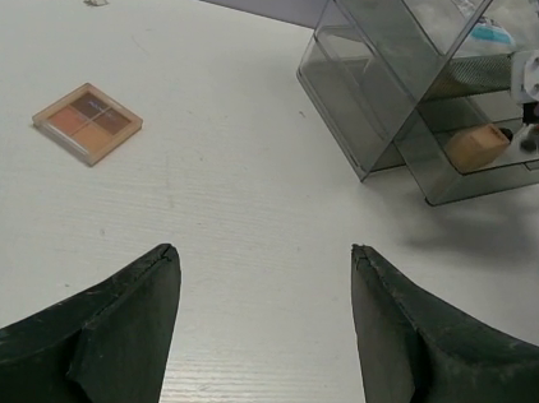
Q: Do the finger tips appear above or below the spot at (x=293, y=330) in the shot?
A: above
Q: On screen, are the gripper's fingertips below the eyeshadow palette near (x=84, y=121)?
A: yes
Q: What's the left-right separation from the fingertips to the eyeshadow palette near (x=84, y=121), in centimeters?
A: left: 17.4 centimetres
